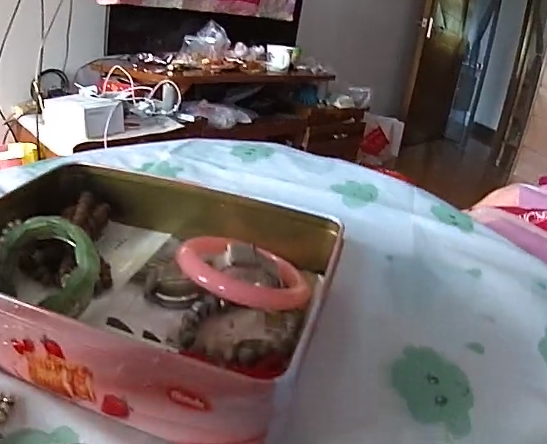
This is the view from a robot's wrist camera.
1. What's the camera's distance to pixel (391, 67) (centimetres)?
It's roughly 287.3 centimetres from the lens.
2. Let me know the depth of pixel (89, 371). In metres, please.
Roughly 0.158 metres from the viewpoint.
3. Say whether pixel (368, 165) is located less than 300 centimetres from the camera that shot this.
Yes
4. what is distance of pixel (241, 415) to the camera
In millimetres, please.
The camera is 146 millimetres from pixel (241, 415).
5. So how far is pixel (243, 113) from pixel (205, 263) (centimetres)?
About 135.5 centimetres, straight-line.
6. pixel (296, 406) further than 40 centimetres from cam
No
